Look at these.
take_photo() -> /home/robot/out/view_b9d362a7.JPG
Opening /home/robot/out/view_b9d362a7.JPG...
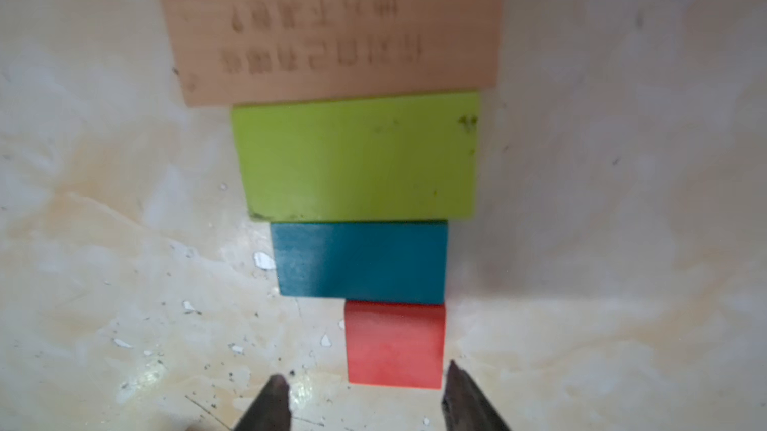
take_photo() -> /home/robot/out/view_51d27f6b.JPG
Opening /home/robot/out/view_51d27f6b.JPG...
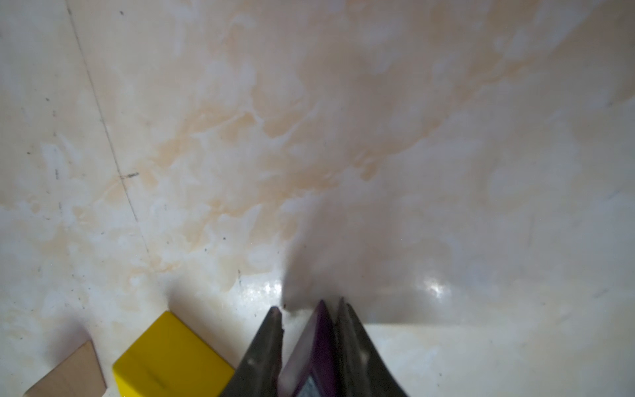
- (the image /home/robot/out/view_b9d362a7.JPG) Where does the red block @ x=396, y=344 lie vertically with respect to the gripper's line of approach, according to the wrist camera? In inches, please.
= 0.1 up
